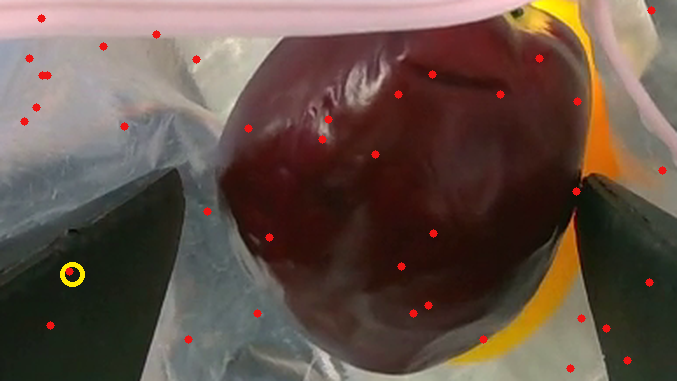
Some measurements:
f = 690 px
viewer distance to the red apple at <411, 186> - 0.118 m
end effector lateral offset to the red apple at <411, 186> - right by 0.008 m
